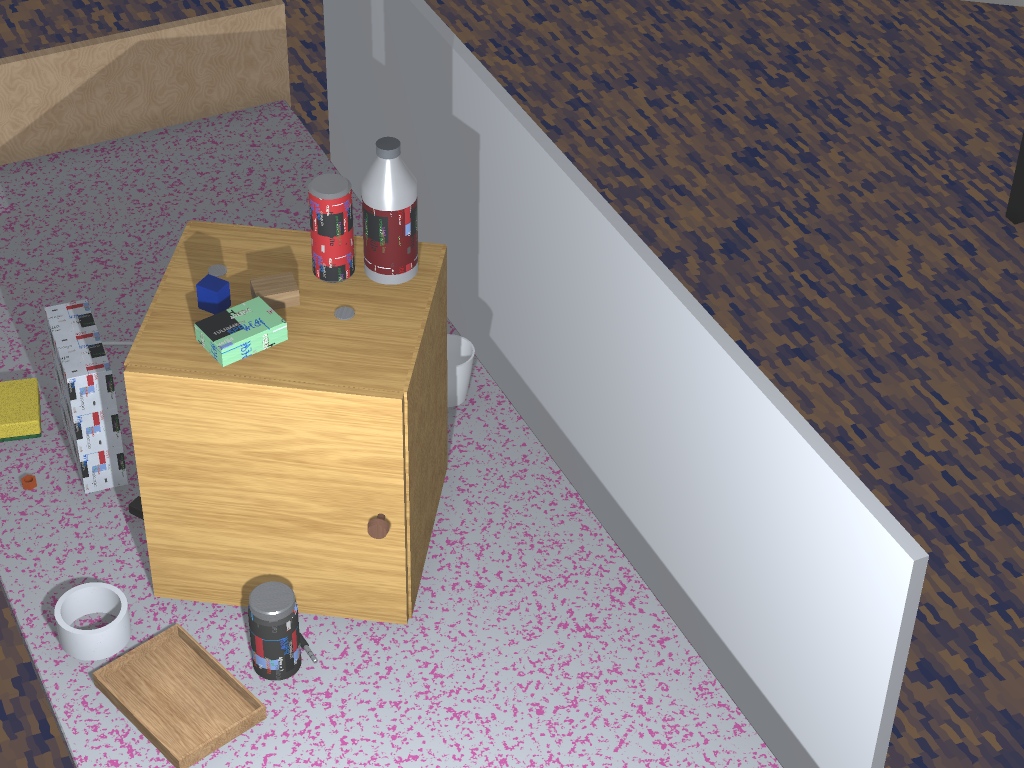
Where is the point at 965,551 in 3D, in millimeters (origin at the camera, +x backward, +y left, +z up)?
(-3686, -839, -310)

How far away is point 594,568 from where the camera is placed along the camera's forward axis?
104.65 inches

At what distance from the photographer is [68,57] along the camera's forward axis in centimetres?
330.5

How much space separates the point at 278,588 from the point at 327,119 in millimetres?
2503

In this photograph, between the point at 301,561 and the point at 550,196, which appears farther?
the point at 550,196

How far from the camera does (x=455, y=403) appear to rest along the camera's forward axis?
290.4 centimetres

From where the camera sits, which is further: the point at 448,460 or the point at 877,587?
the point at 448,460

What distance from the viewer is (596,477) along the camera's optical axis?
115.52 inches

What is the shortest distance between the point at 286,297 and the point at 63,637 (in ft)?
1.694

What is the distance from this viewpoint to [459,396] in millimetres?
2898

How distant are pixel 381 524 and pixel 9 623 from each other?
1.323m

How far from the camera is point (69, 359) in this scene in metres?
2.650

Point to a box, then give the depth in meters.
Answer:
[241,331], 2.375 meters

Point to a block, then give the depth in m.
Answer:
[276,290], 2.445 m

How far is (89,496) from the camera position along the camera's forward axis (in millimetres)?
2747

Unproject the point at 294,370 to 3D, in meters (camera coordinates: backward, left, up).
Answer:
(-2.364, 0.258, 0.016)

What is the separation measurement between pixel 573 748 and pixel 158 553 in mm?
587

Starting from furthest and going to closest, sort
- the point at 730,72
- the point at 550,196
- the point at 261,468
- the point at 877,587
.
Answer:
the point at 730,72
the point at 550,196
the point at 261,468
the point at 877,587

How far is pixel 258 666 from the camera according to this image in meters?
2.483
